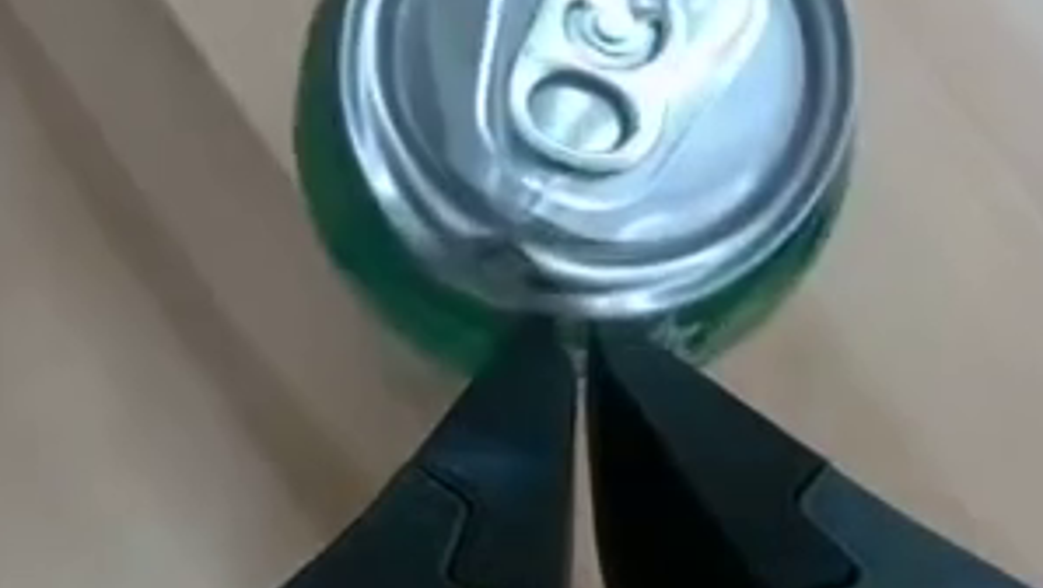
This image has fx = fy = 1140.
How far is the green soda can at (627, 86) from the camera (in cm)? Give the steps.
Actual span ≈ 5.8 cm
Edges: (296, 112), (850, 70)
Span in the image = √((850 - 296)² + (112 - 70)²) = 556 px
Depth = focal length · actual span / span in the image = 1140 · 5.8 / 556 = 11.9 cm
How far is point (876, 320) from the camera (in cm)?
23.6
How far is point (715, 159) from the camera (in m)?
0.11
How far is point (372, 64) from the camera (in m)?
0.11
